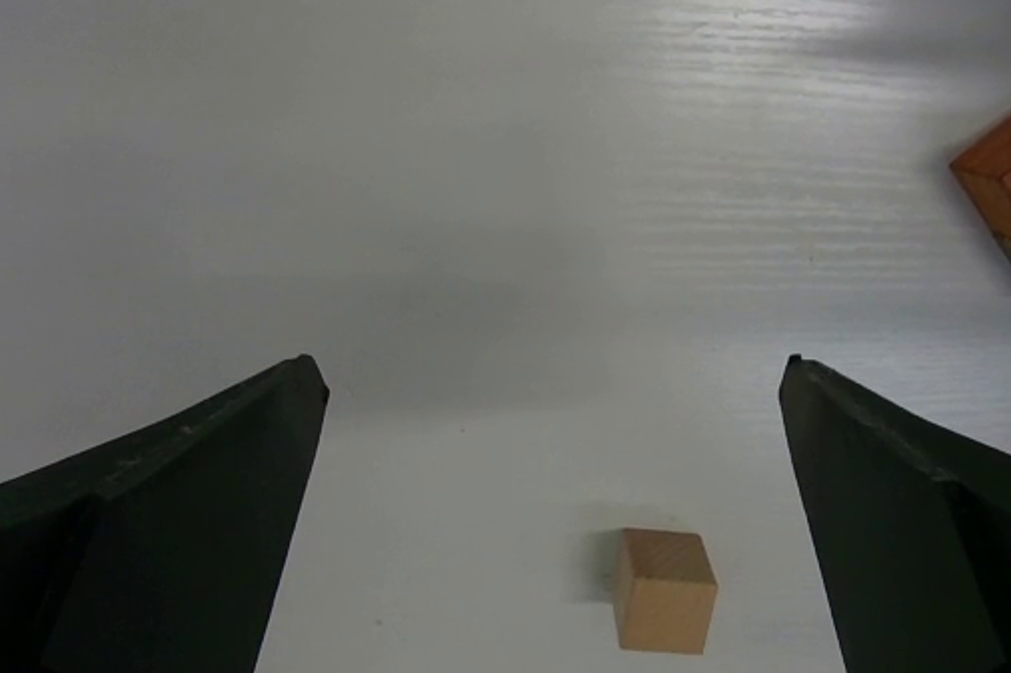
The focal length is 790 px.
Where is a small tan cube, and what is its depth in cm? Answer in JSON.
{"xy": [666, 588], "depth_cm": 26.0}
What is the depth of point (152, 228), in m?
0.24
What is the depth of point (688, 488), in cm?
28.1
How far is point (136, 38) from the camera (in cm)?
22.4
